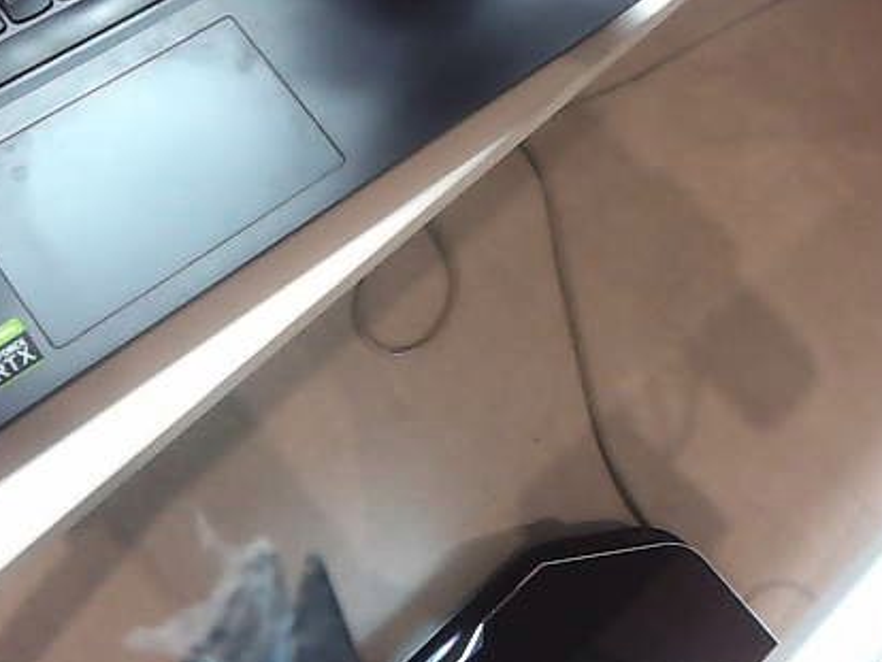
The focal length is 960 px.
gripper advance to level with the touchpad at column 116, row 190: 24 centimetres
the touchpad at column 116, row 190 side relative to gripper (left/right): left
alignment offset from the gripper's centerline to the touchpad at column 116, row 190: left: 9 centimetres / down: 8 centimetres
